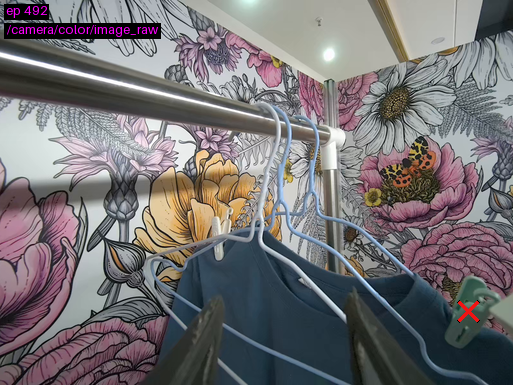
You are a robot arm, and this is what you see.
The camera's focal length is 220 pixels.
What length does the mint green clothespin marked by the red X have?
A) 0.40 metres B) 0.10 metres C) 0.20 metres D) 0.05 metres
D) 0.05 metres
